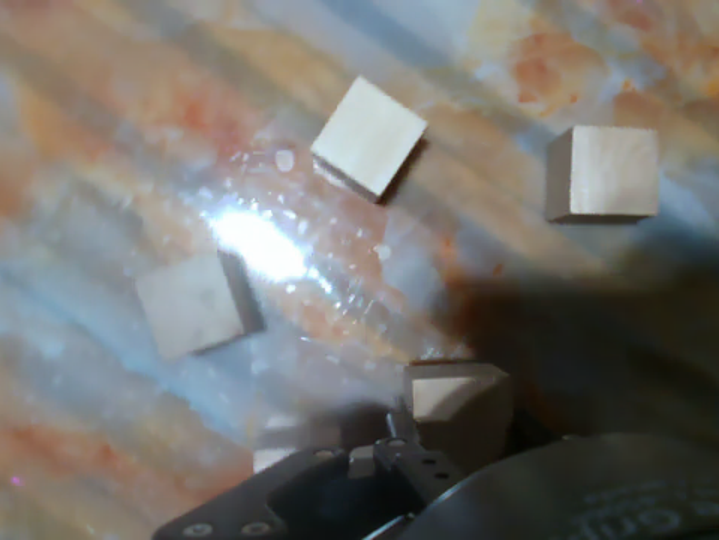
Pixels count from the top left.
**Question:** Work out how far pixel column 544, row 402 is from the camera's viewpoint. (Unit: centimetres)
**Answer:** Around 26.0 centimetres

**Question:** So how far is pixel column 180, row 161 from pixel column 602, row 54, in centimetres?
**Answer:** Around 16.7 centimetres

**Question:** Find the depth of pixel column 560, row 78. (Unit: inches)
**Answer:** Around 10.3 inches

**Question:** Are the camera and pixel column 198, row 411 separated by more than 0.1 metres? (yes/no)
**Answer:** Yes

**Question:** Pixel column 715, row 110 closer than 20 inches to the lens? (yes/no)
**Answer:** Yes

